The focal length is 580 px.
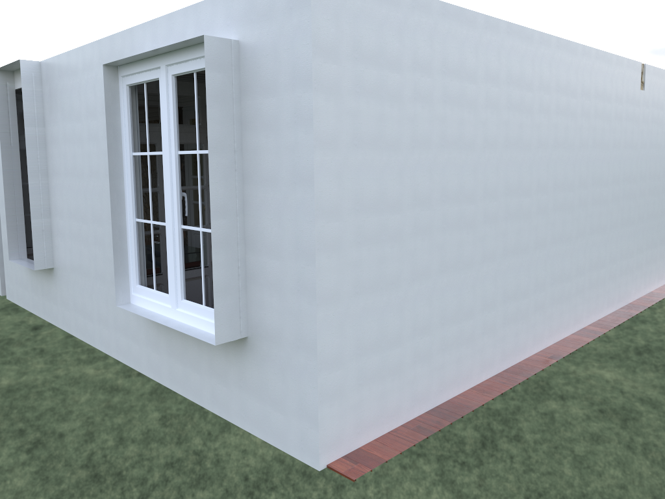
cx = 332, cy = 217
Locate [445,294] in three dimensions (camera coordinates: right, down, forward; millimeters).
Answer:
(864, 584, 4382)

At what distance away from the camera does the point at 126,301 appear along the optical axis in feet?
16.1

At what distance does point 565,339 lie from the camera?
5.92m

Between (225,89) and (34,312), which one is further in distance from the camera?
(34,312)

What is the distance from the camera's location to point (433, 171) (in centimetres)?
417

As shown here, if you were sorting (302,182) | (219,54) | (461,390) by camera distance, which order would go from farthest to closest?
1. (461,390)
2. (219,54)
3. (302,182)

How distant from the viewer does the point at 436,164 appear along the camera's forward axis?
4.18 m

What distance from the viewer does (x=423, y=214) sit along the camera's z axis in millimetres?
4116

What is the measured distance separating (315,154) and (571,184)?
3548mm

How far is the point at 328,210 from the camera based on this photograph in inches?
136

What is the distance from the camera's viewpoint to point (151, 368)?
16.6ft

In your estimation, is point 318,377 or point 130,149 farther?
point 130,149

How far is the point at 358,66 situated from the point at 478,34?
4.68 feet

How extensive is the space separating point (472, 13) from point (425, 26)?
0.63 metres

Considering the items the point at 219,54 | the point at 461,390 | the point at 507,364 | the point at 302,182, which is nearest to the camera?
the point at 302,182

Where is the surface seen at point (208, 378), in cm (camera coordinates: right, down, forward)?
(-94, 123, 438)

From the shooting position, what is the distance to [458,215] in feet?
14.5

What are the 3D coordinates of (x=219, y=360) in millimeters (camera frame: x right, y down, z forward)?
(-837, 1060, 4247)

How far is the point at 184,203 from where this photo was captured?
19.9 feet

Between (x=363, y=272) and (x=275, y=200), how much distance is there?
0.73 metres

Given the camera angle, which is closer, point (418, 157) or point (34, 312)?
point (418, 157)

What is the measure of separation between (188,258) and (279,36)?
3.33 meters

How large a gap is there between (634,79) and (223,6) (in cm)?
535
